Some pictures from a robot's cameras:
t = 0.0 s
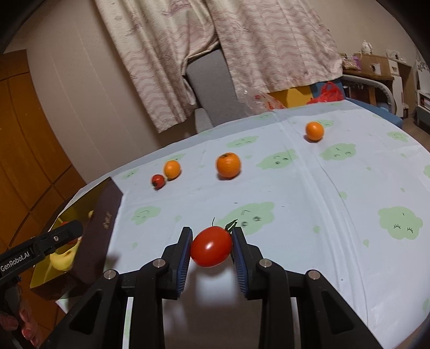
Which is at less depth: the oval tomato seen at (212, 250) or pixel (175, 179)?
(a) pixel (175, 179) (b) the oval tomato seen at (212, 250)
(b) the oval tomato seen at (212, 250)
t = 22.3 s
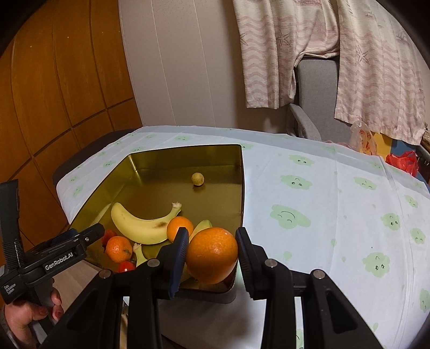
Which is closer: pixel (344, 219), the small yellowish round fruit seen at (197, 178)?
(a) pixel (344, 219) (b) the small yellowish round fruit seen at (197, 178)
(a) pixel (344, 219)
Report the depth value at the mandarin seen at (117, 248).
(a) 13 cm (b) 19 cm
(b) 19 cm
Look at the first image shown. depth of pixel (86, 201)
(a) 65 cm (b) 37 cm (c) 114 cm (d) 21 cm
(b) 37 cm
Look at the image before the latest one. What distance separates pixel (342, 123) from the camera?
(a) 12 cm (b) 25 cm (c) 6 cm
(b) 25 cm
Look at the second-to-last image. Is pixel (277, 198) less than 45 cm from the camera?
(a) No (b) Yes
(b) Yes
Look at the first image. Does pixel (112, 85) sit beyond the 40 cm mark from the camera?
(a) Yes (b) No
(a) Yes
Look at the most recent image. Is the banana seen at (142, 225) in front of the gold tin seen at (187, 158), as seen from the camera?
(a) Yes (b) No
(a) Yes
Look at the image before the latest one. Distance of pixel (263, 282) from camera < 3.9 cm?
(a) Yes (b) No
(b) No
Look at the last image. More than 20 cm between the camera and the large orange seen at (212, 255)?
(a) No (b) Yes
(a) No
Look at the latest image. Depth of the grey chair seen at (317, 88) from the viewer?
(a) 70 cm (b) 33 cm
(a) 70 cm
